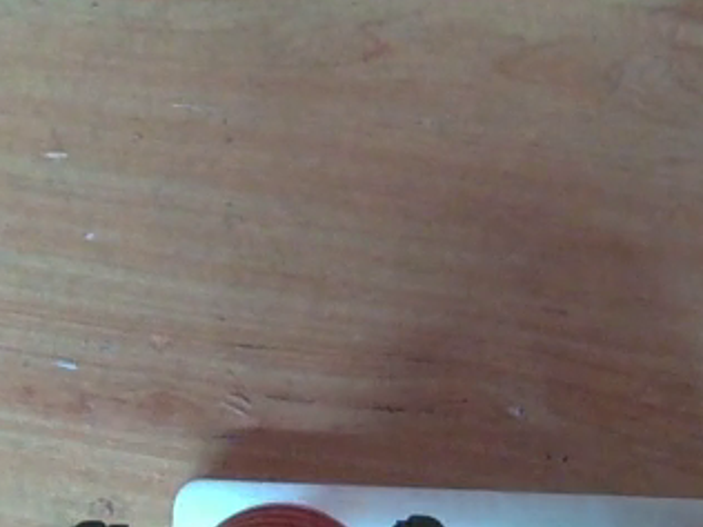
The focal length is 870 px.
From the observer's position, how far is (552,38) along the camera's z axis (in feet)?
0.69

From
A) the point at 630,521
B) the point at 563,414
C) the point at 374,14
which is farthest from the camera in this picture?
the point at 374,14

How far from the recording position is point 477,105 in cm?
20.4

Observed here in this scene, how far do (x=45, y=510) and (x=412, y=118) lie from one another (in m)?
0.12

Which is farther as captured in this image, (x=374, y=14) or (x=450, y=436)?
(x=374, y=14)

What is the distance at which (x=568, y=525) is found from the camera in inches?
6.48

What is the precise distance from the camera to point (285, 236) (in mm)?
192

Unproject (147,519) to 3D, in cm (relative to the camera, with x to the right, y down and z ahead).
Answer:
(-4.2, 5.2, 17.3)

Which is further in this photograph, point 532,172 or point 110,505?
point 532,172

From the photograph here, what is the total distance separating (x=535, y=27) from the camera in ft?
0.69

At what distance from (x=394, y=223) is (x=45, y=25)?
96mm

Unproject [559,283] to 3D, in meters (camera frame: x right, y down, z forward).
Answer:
(0.045, 0.004, 0.194)

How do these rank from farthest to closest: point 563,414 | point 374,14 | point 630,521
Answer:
point 374,14
point 563,414
point 630,521

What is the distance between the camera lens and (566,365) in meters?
0.19

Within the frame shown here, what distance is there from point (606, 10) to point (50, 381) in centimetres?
15.5

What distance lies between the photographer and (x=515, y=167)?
0.20 metres

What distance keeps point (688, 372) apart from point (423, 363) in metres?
0.06

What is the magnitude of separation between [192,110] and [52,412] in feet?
0.25

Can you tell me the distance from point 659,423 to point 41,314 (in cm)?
13.3

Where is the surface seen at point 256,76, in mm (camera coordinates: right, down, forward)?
(-22, -44, 202)

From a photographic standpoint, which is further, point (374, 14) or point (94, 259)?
point (374, 14)

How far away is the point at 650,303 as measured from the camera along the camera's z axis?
0.19 m

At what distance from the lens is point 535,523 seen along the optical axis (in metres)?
0.16
